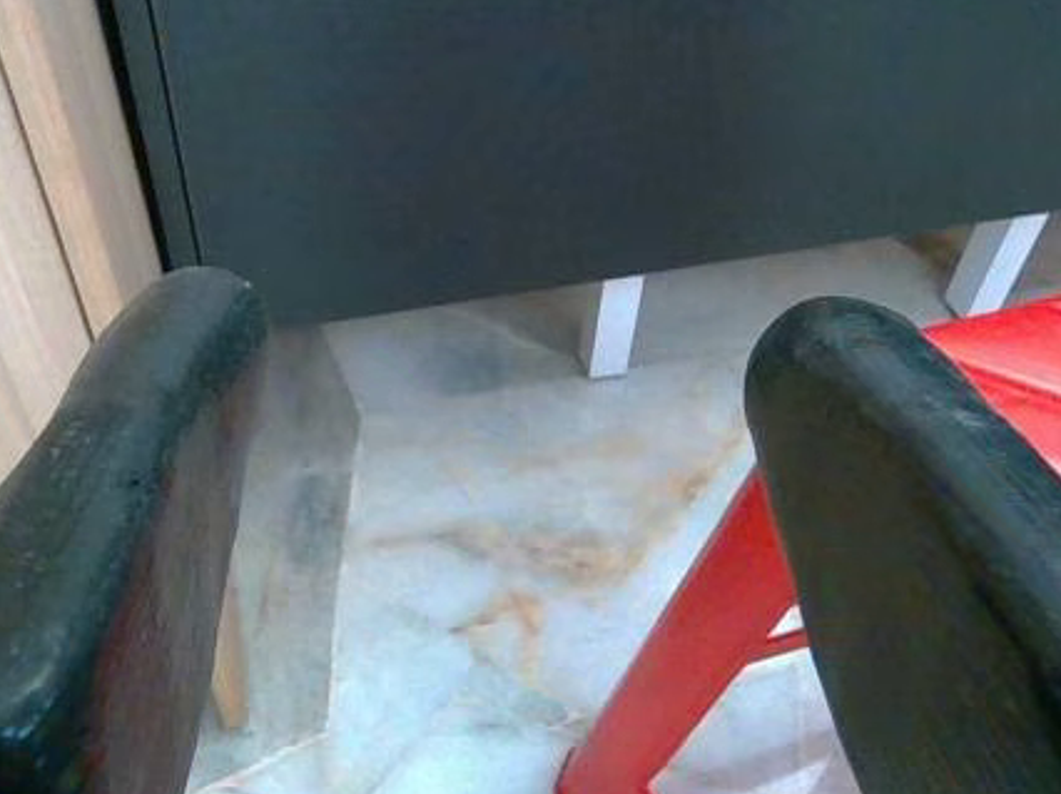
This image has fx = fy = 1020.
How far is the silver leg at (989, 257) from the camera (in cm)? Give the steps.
Real size ≈ 5.6 cm
Edge pixels: (967, 246), (1020, 273)
Size in the image = sqrt((1020 - 967)^2 + (273 - 246)^2) = 59 px
Distance = focal length * real size / size in the image = 1020 * 5.6 / 59 = 96.8 cm
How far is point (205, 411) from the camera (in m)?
0.081
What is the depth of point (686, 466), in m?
0.912
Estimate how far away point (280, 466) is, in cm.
91.0
